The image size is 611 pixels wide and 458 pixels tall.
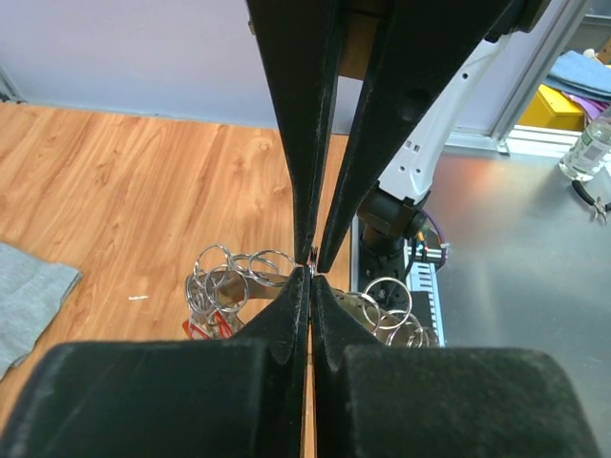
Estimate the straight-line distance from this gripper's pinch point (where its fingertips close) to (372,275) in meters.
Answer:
0.420

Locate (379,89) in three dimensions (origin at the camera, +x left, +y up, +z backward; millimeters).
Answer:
(-17, 36, -93)

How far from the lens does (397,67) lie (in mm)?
88

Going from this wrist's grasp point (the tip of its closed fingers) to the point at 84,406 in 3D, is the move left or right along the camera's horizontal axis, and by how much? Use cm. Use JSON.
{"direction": "left", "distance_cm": 1.8}

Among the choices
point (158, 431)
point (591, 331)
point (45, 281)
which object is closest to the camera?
point (158, 431)

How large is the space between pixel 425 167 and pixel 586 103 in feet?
2.974

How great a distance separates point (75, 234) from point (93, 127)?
0.819 feet

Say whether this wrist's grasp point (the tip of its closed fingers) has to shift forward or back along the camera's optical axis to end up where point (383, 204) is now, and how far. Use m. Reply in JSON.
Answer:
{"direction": "forward", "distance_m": 0.324}

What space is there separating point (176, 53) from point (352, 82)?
334mm

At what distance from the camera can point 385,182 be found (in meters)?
0.465

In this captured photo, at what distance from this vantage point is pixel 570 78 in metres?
1.055

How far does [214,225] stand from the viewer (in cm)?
59.3

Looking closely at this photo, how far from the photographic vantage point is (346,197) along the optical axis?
124mm

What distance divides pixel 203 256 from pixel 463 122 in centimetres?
56.7

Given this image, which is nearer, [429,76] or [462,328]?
[429,76]

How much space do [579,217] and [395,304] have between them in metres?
0.401

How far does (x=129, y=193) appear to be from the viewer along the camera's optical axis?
618mm

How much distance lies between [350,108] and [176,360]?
77.5cm

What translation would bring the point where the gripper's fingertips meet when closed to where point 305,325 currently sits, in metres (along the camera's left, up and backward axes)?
(0.001, -0.005, 0.057)

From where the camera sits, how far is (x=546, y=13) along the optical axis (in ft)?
1.903

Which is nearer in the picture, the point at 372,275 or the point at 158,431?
the point at 158,431

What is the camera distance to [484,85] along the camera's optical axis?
2.238 ft

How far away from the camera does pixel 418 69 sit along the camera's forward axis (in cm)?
8.7

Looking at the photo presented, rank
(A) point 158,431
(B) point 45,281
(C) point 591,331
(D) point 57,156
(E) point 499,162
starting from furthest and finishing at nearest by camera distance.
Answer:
(E) point 499,162, (D) point 57,156, (C) point 591,331, (B) point 45,281, (A) point 158,431

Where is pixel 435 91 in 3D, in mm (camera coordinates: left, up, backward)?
(-30, 34, -90)

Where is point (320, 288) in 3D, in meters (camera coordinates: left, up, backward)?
(-0.003, -0.018, -0.119)

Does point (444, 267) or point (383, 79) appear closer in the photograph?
point (383, 79)
